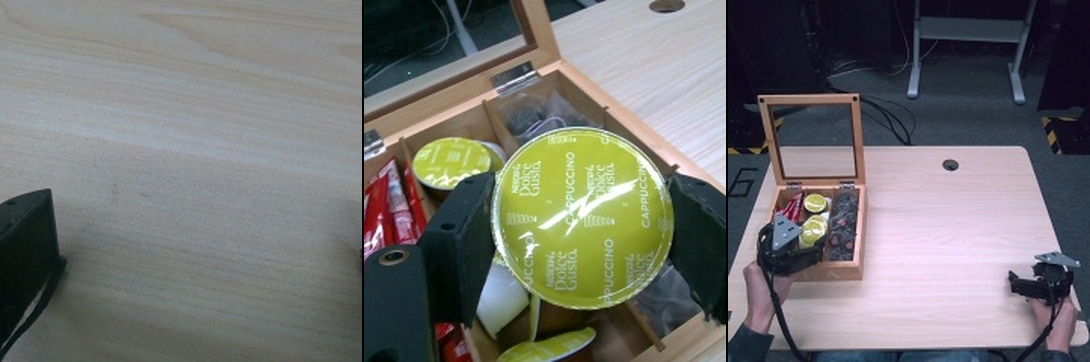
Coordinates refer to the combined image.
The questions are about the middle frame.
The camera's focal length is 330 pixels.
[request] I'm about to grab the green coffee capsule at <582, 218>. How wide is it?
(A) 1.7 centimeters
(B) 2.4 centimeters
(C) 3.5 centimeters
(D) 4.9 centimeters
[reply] D
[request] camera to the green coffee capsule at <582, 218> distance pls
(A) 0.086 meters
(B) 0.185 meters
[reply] A
